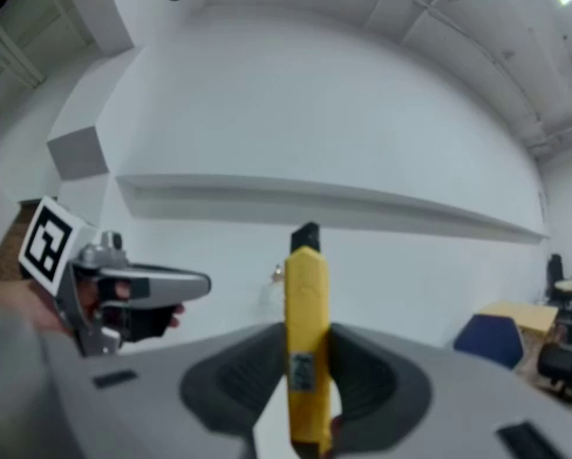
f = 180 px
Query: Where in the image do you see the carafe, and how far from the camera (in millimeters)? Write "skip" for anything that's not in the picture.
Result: skip
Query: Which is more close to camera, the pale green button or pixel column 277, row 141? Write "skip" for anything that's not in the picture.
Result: skip
